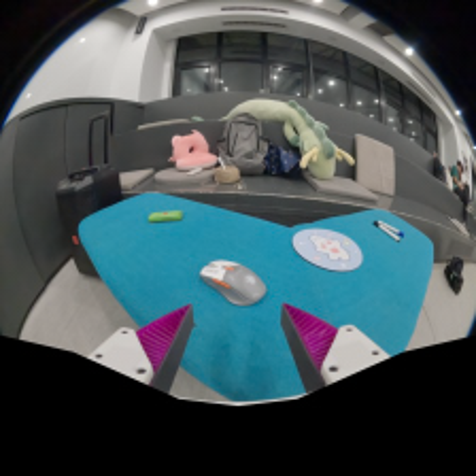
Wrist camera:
The width of the grey mouse is 0.055 metres.
Comparing the black suitcase @ (86, 192) and the grey mouse, the smaller distance from the camera belongs to the grey mouse.
